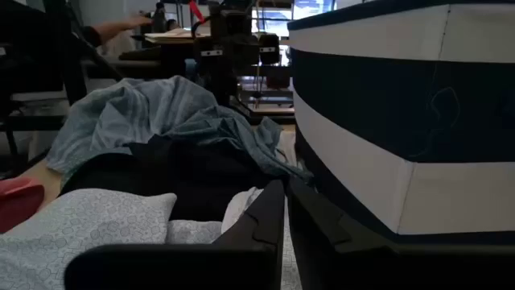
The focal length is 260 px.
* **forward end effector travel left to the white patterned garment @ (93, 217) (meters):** 0.090
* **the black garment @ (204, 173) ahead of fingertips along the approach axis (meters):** 0.189
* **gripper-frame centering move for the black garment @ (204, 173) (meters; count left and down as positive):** (+0.076, +0.086)
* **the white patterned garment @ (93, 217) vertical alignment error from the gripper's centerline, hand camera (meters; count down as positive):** +0.079
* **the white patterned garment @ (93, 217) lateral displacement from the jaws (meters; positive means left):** +0.152
